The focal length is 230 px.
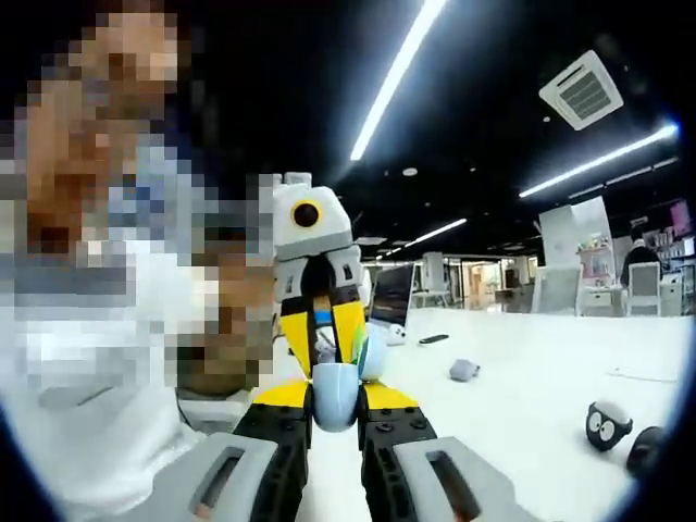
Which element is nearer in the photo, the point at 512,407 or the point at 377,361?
the point at 377,361

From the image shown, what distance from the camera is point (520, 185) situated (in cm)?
275.2

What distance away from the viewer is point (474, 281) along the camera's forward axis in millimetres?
4818

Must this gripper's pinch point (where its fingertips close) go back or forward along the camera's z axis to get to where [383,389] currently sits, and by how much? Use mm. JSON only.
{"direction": "back", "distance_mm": 32}

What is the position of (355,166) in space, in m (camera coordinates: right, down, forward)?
(0.239, -1.585, 3.094)

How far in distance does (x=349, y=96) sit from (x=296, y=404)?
2.53 m

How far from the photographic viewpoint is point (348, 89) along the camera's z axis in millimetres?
1709

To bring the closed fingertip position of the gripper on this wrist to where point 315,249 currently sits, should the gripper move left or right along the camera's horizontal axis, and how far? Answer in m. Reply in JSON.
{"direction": "left", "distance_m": 0.033}

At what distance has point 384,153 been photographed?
273.9cm

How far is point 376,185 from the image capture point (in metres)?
3.59

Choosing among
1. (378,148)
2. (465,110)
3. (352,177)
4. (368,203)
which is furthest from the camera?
(368,203)

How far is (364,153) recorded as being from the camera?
2737 mm

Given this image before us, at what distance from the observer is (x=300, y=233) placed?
0.21 metres

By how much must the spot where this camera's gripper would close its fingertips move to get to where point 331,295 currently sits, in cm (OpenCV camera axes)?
(-1.7, -4.0, 4.7)

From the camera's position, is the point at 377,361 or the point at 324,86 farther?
the point at 324,86

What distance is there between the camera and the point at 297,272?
0.21 metres

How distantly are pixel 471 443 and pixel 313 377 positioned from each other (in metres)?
0.22

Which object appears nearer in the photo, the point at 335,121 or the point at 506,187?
the point at 335,121

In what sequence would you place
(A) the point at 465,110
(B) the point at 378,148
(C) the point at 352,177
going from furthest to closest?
1. (C) the point at 352,177
2. (B) the point at 378,148
3. (A) the point at 465,110

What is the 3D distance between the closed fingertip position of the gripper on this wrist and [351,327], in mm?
28

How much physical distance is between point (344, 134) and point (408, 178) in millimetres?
1367

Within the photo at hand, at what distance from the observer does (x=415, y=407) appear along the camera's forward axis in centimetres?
7.8

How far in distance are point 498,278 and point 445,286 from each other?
1.45m

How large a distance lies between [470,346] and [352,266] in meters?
0.54

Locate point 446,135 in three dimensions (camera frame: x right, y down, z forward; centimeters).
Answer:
(128.6, -167.3, 215.4)

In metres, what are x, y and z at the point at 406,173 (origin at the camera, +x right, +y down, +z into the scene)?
(1.021, -1.544, 3.137)

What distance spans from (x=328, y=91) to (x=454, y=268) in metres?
4.68
